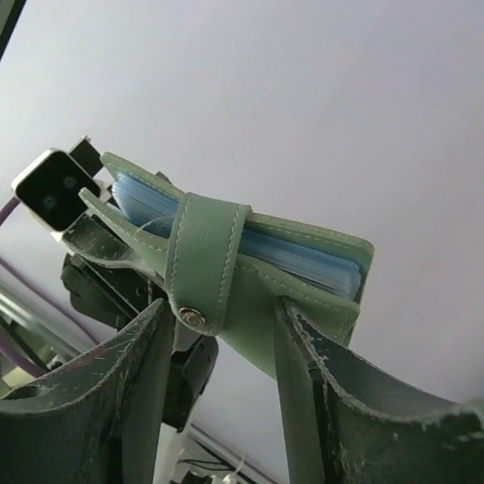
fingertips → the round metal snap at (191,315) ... 1.3 cm
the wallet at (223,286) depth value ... 13.4 cm
